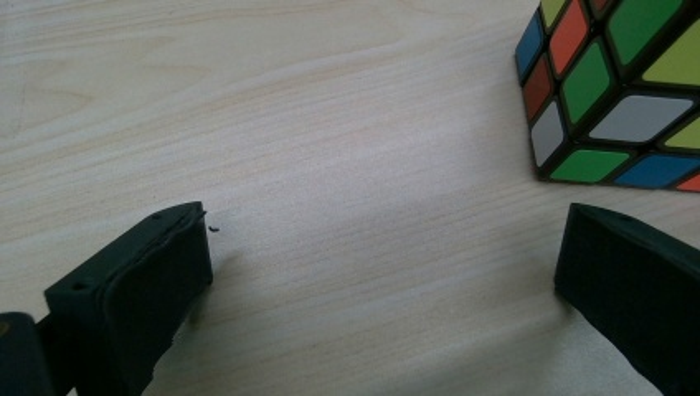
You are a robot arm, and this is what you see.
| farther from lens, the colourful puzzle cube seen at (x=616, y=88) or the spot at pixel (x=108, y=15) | The spot at pixel (x=108, y=15). |
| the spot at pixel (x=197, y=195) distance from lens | 4.3 inches. |
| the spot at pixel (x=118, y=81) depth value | 5.1 inches. |
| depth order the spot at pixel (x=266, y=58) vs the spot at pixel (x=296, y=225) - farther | The spot at pixel (x=266, y=58). |
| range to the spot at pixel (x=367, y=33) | 5.5 inches. |
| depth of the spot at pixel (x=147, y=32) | 5.5 inches. |
